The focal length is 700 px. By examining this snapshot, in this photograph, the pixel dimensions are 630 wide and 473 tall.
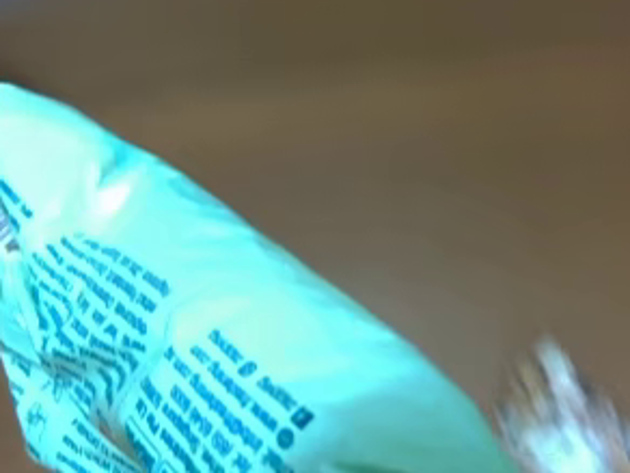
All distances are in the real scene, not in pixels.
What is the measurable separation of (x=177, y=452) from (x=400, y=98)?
0.556 meters

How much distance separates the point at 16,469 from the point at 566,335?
41.3cm

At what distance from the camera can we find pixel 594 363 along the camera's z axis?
1.630ft

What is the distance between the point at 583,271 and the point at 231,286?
490mm

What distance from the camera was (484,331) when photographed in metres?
0.513

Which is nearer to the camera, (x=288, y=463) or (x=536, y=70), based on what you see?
(x=288, y=463)

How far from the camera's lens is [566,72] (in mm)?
602

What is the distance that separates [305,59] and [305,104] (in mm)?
48

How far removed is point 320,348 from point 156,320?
0.067 ft

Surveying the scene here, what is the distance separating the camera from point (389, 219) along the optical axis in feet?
1.830

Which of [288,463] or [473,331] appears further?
[473,331]

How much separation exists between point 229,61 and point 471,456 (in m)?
0.600

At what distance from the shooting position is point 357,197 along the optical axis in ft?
1.865

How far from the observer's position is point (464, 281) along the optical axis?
20.89 inches

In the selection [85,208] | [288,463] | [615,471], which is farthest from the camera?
[615,471]

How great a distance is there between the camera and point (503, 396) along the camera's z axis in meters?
0.490

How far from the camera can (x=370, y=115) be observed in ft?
1.971

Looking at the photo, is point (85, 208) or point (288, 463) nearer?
point (288, 463)

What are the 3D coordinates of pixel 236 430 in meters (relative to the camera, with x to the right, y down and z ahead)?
(-0.008, 0.020, 0.072)

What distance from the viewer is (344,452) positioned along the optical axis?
0.224 ft

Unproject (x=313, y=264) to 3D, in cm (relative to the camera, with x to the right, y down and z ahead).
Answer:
(-0.1, 2.2, 54.6)

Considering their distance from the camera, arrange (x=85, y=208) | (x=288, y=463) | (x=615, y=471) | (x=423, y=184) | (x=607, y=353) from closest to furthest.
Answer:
(x=288, y=463) → (x=85, y=208) → (x=615, y=471) → (x=607, y=353) → (x=423, y=184)

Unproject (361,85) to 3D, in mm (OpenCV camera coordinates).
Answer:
(39, -128, 614)
